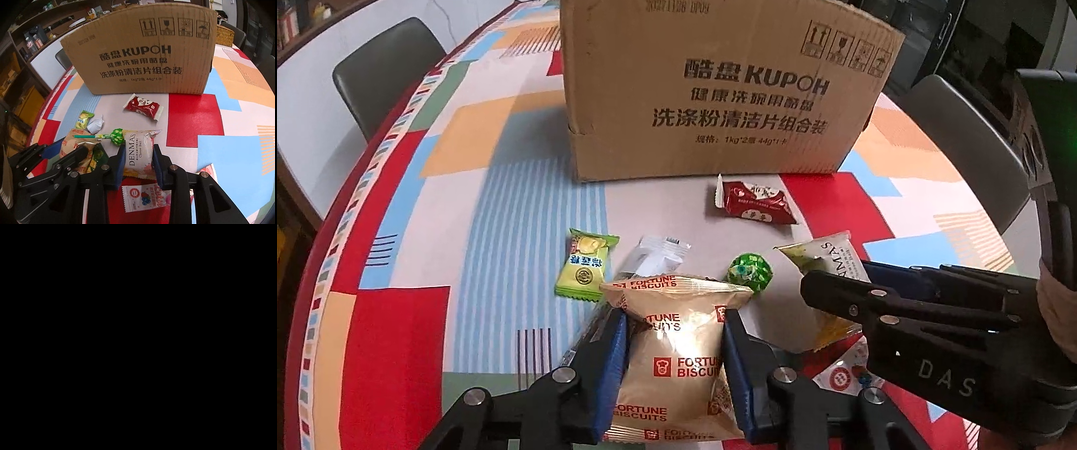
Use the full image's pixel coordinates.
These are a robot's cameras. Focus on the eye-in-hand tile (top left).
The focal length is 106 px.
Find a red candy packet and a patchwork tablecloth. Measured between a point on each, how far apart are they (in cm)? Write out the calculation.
Red candy packet: at (143, 107), depth ≈ 15.7 cm
Patchwork tablecloth: at (192, 120), depth ≈ 14.9 cm
Difference across the image ≈ 7.8 cm
Depth difference = 15.7 − 14.9 = 0.8 cm
Straight-line distance = √(difference across the image² + depth difference²) = √(7.8² + 0.8²) = 7.8 cm
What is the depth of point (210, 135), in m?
0.130
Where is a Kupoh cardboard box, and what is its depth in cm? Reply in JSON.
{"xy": [142, 57], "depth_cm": 12.4}
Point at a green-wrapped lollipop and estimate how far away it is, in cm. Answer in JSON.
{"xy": [116, 136], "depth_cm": 14.0}
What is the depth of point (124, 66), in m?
0.143
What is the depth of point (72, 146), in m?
0.116
